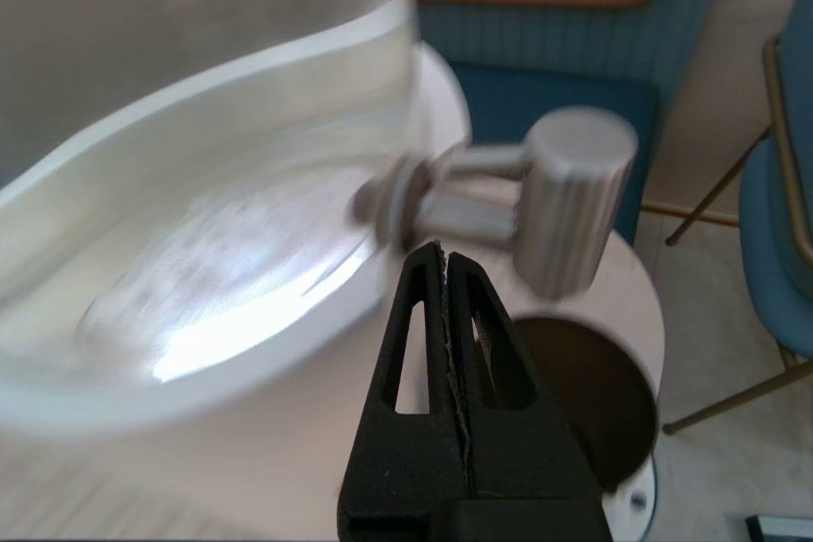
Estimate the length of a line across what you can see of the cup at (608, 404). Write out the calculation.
Physical size ~ 6.4 cm
Endpoints: (561, 319), (642, 463)
Size in the image = sqrt((642 - 561)**2 + (463 - 319)**2) = 165 px
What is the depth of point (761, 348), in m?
1.132
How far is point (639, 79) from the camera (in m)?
1.059
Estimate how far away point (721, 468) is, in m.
1.007
